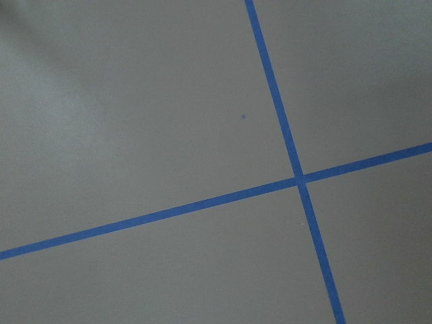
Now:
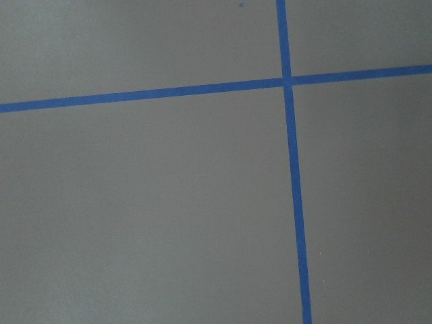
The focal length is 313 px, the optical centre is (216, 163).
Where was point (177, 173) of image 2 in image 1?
[209, 286]
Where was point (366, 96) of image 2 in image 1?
[382, 182]
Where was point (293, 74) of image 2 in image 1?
[304, 173]
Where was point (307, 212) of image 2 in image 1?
[347, 310]
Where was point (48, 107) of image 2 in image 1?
[81, 238]
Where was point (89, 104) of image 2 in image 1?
[117, 230]
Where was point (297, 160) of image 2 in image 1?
[325, 256]
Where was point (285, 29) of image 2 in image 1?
[288, 131]
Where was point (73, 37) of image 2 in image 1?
[97, 170]
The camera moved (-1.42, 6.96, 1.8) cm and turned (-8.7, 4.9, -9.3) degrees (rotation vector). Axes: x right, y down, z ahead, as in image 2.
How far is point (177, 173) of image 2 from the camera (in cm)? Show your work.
Same point in image 1: (209, 286)
Lens distortion: small
With the camera's turn undone = (209, 286) rotated by (8.7, -4.9, 9.3) degrees = (168, 230)
Disparity in y = 230 − 173 = 57 px
Pixels from centre = 230 − 163 = 67 px
Depth = (focal length × move down − pixels from centre × move ahead) / disparity = (313 × 6.96 − 67 × 1.8) / 57 = (2178.48 − 120.6) / 57 = 2057.88 / 57 = 36.1 cm
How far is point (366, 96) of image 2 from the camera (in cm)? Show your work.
Same point in image 1: (382, 182)
Lens distortion: small
With the camera's turn undone = (382, 182) rotated by (8.7, -4.9, 9.3) degrees = (347, 158)
Disparity in y = 158 − 96 = 62 px
Pixels from centre = 158 − 163 = -5 px
Depth = (focal length × move down − pixels from centre × move ahead) / disparity = (313 × 6.96 − (-5) × 1.8) / 62 = (2178.48 − (-9)) / 62 = 2187.48 / 62 = 35.3 cm
